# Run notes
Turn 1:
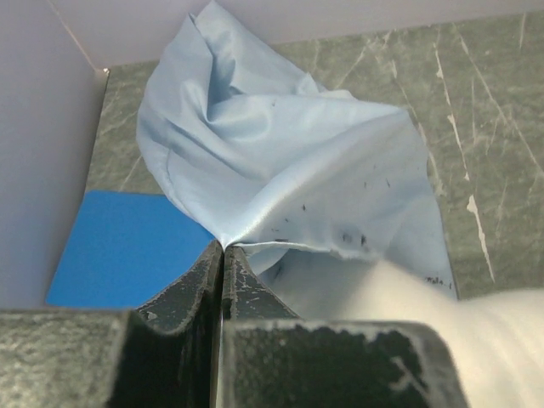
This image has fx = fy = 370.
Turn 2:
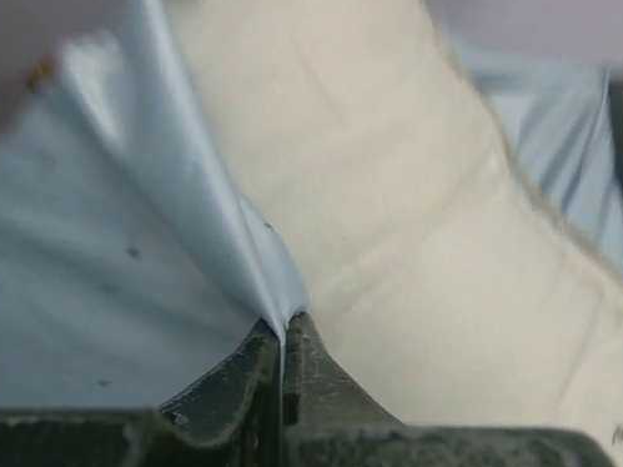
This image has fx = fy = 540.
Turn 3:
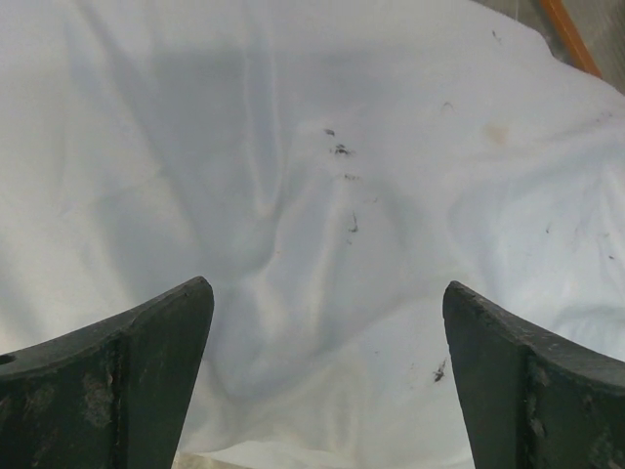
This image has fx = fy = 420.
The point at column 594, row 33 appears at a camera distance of 451 mm.
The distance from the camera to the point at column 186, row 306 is 127 mm.
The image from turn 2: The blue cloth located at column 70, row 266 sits 174 mm from the camera.
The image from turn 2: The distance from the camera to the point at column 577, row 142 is 260 mm.
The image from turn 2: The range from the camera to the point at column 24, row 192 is 178 mm.
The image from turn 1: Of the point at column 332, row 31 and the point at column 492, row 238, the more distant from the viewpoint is the point at column 332, row 31.
